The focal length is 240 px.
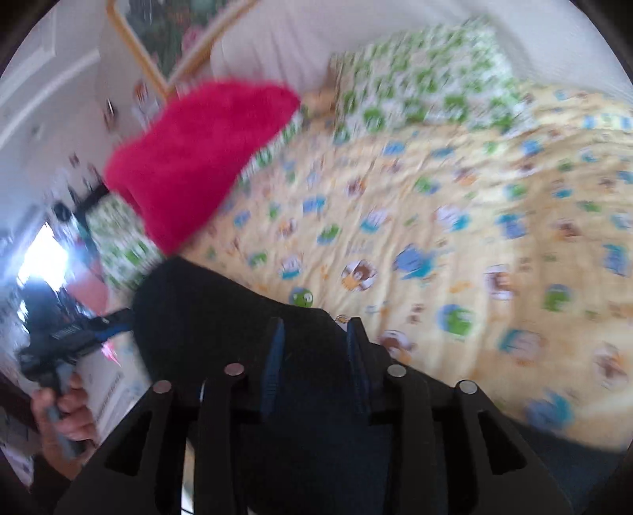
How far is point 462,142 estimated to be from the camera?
24.5 cm

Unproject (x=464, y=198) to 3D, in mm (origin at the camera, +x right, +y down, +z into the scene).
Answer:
(143, -61, 196)

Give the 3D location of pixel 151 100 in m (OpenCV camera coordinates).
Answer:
(-1.127, -1.115, 1.122)

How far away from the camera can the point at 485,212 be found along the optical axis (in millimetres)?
180

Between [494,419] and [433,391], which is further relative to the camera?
[433,391]

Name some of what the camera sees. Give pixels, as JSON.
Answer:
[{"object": "pants", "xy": [206, 317]}]

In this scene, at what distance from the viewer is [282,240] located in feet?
0.924

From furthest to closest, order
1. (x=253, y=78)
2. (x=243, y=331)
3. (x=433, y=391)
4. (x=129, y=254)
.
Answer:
(x=253, y=78), (x=129, y=254), (x=243, y=331), (x=433, y=391)

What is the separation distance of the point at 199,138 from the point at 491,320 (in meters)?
0.499

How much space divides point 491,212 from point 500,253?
47mm

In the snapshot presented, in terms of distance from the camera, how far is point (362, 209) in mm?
251

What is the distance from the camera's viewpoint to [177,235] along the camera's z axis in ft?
1.206

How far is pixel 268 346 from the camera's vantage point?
0.303 feet

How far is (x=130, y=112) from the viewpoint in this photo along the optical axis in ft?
4.461

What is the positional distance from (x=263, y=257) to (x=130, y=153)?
39.4 centimetres

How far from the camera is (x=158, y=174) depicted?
1.084 feet

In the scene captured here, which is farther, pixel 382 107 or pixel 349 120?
pixel 349 120

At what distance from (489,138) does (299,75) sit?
0.463 m
